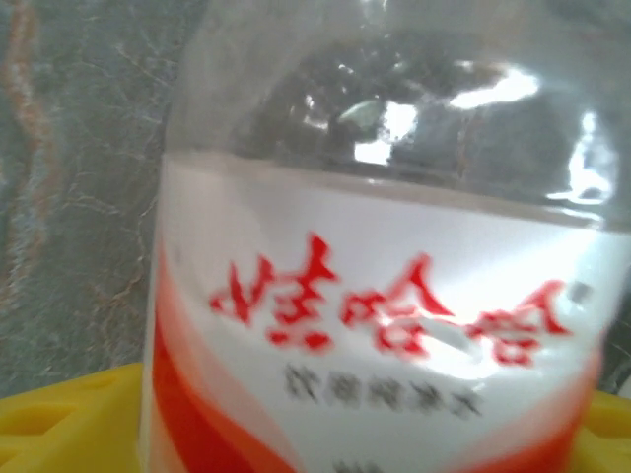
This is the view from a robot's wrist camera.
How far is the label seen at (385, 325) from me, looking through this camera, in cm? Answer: 4.6
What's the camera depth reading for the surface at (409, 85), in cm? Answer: 9.3
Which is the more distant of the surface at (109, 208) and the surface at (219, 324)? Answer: surface at (109, 208)
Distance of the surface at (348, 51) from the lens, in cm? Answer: 9.4
